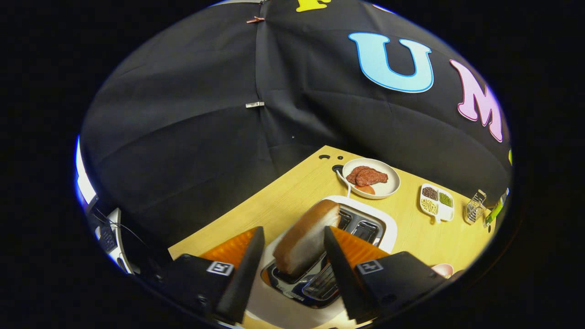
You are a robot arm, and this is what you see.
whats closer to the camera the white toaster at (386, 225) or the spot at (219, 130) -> the white toaster at (386, 225)
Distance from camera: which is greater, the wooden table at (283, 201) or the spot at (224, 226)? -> the wooden table at (283, 201)
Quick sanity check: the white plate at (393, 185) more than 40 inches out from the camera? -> no
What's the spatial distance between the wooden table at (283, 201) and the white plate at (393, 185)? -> roughly 13.7 inches
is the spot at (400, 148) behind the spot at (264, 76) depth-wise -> no
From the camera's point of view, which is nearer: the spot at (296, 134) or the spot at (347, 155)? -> the spot at (347, 155)
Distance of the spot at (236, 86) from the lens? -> roughly 21.2 inches
